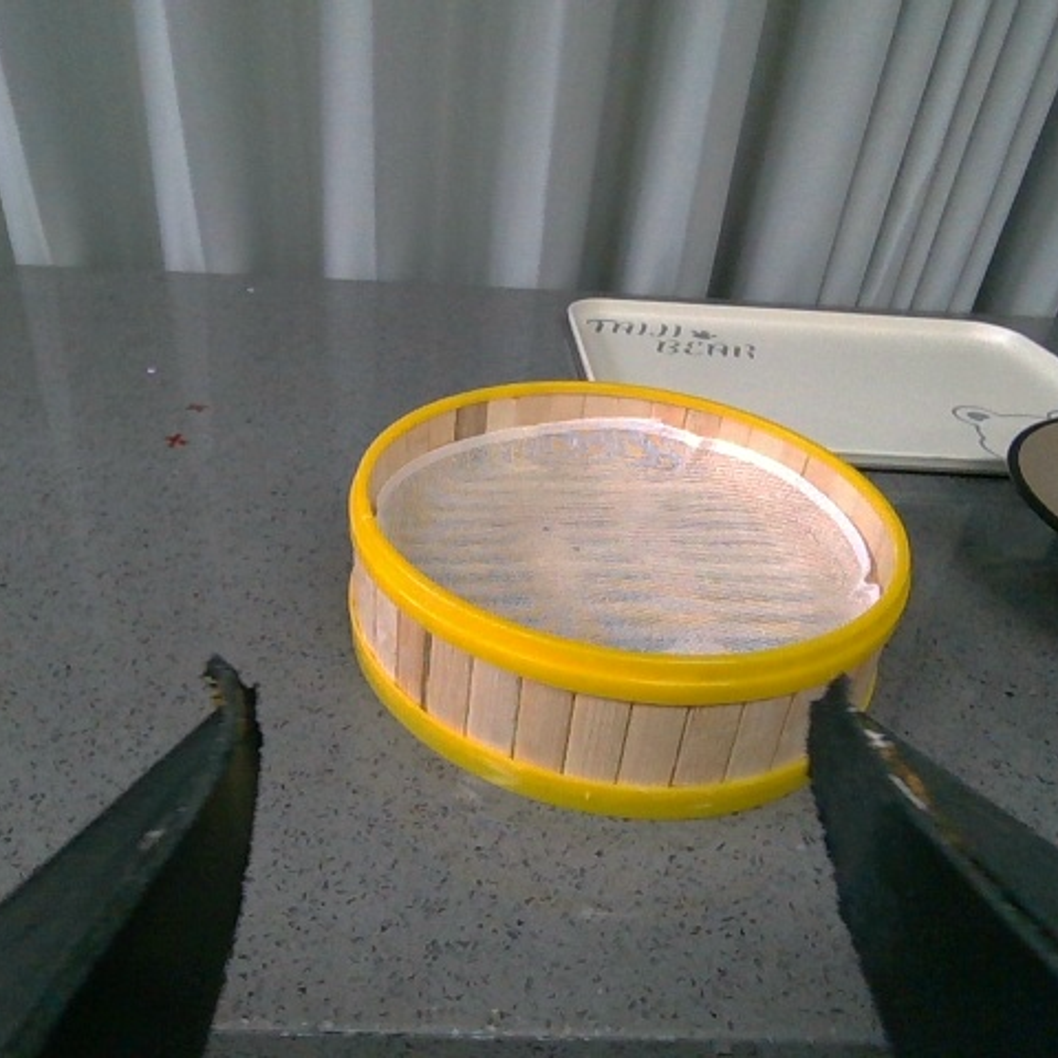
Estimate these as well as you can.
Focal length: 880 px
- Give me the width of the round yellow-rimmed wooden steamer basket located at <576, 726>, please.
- 18.4 cm
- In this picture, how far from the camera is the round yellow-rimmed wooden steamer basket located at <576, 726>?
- 28.0 cm
